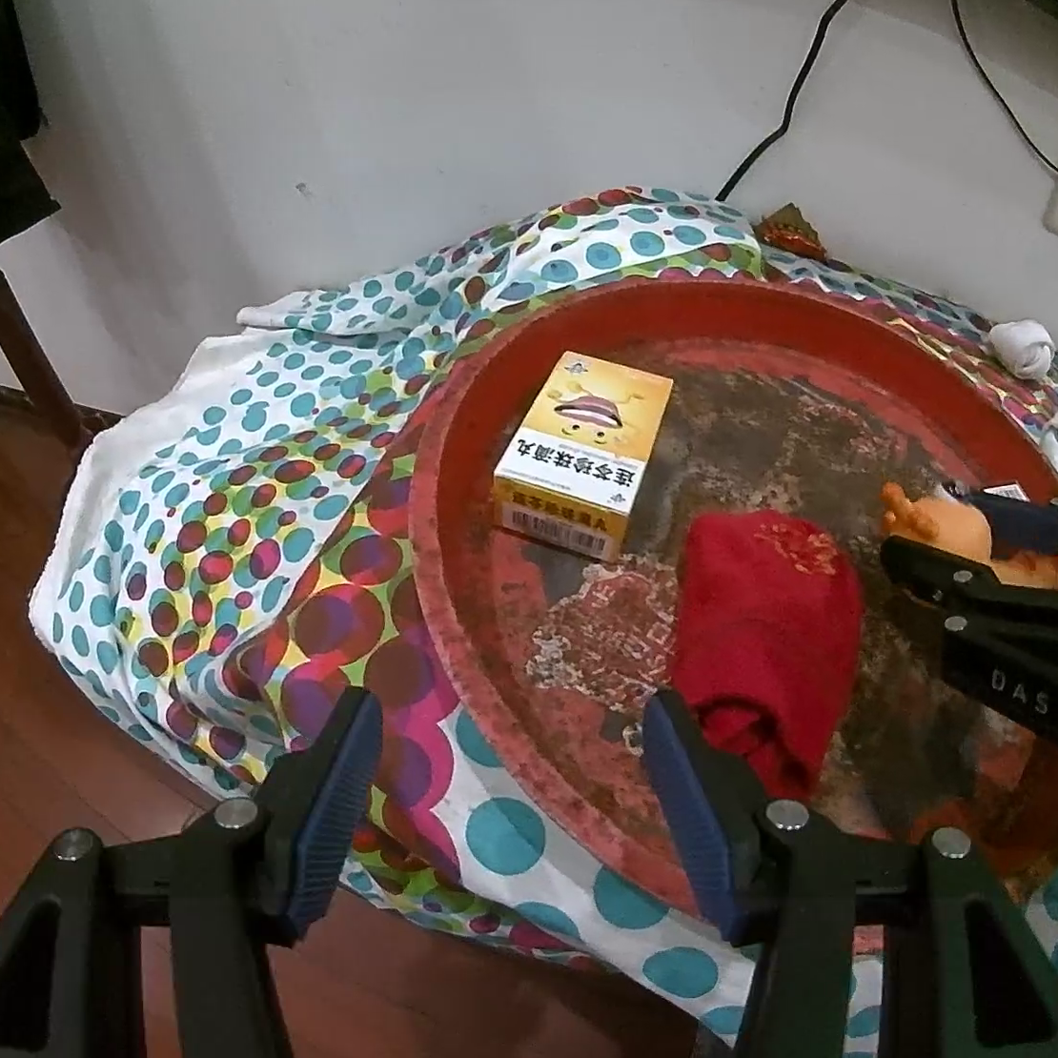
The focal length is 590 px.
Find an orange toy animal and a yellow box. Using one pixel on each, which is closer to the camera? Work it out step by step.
Orange toy animal: pixel (941, 522), depth ≈ 17.0 cm
Yellow box: pixel (570, 471), depth ≈ 20.5 cm
Comparison: 17.0 < 20.5
Answer: orange toy animal
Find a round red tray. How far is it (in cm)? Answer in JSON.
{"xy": [798, 406], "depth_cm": 27.7}
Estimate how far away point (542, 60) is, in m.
0.366
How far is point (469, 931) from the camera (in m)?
0.246
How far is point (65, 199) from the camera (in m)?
0.622
